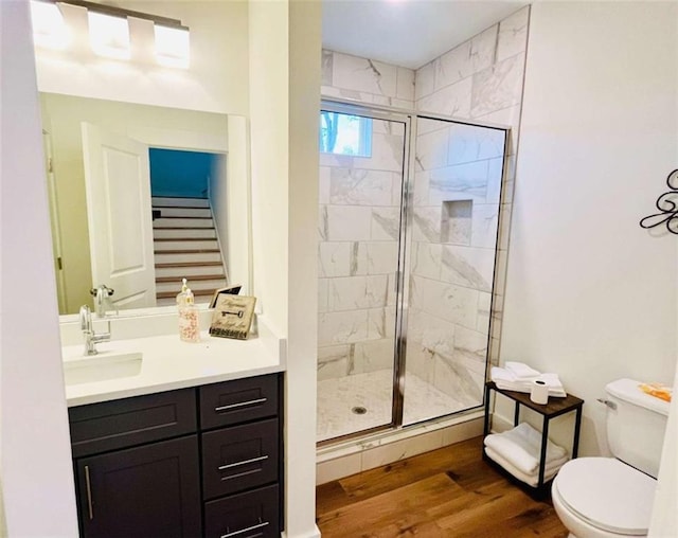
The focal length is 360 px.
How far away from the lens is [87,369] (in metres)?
1.53

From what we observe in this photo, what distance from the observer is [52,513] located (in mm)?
527

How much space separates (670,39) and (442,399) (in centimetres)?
242

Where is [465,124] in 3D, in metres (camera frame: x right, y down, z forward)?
(0.82, -0.94, 2.33)

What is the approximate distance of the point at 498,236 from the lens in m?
2.43

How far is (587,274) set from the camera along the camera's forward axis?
1.89 m

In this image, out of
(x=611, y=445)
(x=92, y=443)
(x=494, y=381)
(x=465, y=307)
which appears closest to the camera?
(x=92, y=443)

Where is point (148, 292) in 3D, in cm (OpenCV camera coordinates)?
(-98, 12, 185)

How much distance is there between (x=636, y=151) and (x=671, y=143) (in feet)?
0.42

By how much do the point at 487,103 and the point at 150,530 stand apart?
2960 millimetres

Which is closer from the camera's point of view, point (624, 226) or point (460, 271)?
point (624, 226)

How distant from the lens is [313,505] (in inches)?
63.2

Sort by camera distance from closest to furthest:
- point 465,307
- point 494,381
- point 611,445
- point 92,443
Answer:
1. point 92,443
2. point 611,445
3. point 494,381
4. point 465,307

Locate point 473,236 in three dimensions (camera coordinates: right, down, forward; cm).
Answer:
(99, -24, 266)

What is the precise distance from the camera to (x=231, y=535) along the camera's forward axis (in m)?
1.49

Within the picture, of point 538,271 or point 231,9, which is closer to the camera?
point 231,9

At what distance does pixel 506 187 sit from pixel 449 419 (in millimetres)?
1593

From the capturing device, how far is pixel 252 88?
1.84 meters

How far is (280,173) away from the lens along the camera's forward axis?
146 centimetres

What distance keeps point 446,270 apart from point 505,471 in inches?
56.1

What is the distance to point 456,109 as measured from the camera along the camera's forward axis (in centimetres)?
275

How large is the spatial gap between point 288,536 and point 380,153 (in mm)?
2651

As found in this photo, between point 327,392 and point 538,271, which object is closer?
point 538,271
